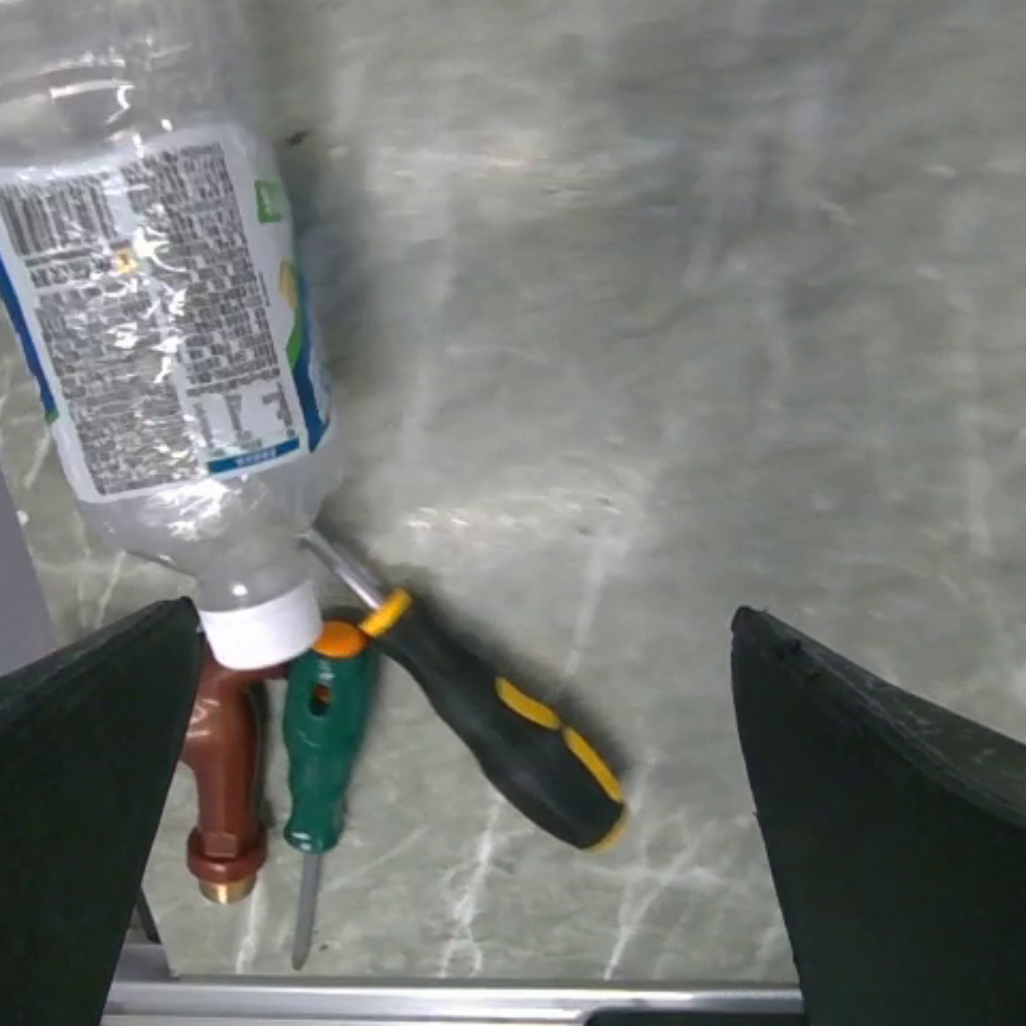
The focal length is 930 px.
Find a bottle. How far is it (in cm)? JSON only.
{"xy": [97, 90], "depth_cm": 19.1}
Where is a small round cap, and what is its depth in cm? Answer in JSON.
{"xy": [259, 635], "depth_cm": 23.8}
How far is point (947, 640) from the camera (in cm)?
27.3
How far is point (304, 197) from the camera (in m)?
0.245
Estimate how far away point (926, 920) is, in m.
0.082
